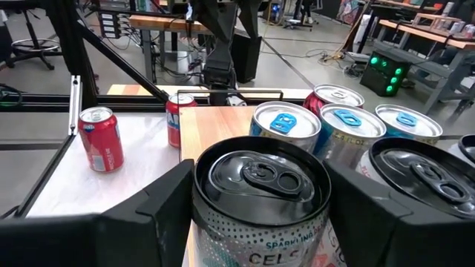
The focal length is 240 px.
Please work out how wide the dark lid at <263, 180> is. No need to be exact.
Answer: 5 centimeters
Along its longest axis, how long is the red can at <98, 119>? No need to be exact.
Answer: 13 centimeters
From where this photo was taken, how far away is the red canned beverage at <329, 93>? No need to be exact.
Answer: 27 centimeters
For the log: distance between the red can at <98, 119> and the dark lid at <263, 180>? No need to be exact.
Answer: 43 centimeters
